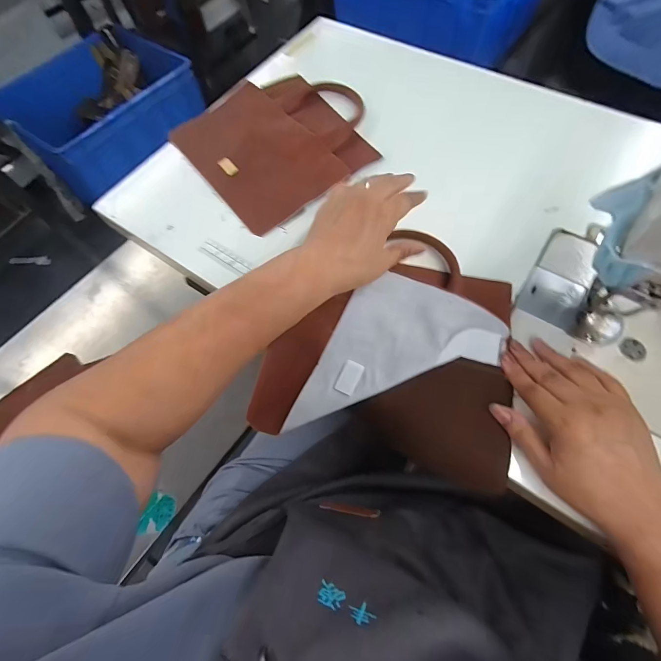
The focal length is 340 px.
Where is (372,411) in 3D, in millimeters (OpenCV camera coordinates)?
(49, 96, 398)

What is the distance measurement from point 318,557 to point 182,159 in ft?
1.664

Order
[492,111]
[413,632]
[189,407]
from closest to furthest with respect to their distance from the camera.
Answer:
[413,632] < [189,407] < [492,111]

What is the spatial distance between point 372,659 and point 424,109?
0.598 metres

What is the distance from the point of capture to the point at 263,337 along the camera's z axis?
0.910 ft

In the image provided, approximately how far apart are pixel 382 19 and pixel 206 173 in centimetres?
82.7

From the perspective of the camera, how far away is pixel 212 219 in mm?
428

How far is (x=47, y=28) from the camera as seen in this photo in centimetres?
121.6

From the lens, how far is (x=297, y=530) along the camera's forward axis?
259 mm

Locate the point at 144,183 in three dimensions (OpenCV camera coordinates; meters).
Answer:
(-0.257, -0.203, 0.462)

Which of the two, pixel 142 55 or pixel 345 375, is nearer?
pixel 345 375

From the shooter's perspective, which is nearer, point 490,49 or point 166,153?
point 166,153

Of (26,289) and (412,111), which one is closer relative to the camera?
(412,111)

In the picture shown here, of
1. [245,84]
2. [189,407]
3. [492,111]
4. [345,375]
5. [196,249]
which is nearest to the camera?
[189,407]

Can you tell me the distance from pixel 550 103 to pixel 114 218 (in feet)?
1.971

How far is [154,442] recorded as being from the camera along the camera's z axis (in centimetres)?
26.1

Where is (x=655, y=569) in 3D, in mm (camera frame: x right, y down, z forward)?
(217, 160, 224)

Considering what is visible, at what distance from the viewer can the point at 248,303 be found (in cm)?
26.4

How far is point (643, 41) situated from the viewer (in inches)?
28.05

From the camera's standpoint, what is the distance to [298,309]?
282mm

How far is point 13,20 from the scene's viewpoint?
3.638 feet

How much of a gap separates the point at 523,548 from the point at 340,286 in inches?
15.89

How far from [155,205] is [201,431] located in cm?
37.1
